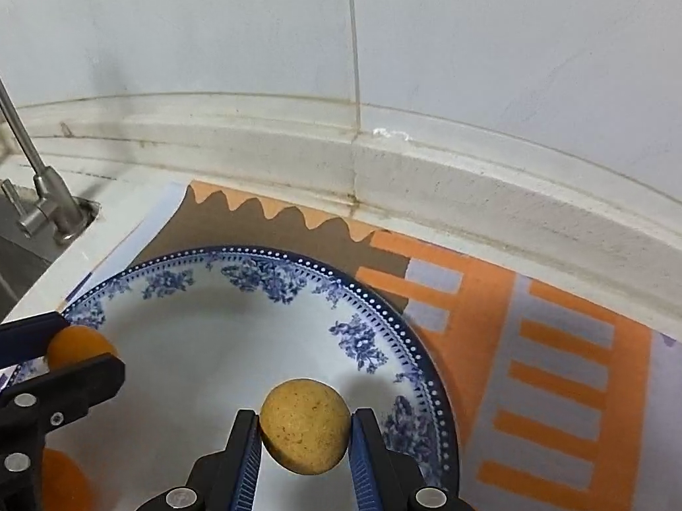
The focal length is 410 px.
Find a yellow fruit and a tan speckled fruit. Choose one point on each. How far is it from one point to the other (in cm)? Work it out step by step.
Yellow fruit: at (72, 345), depth: about 15.0 cm
Tan speckled fruit: at (303, 416), depth: about 10.4 cm
Offset in the image plane: about 9.7 cm
Depth offset = 15.0 - 10.4 = 4.6 cm
Total distance = sqrt(offset in the image plane^2 + depth offset^2) = sqrt(9.7^2 + 4.6^2) = 10.7 cm
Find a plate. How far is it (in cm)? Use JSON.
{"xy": [204, 326], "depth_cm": 19.4}
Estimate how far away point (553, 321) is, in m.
0.17
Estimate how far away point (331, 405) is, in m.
0.11
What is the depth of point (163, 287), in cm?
20.7
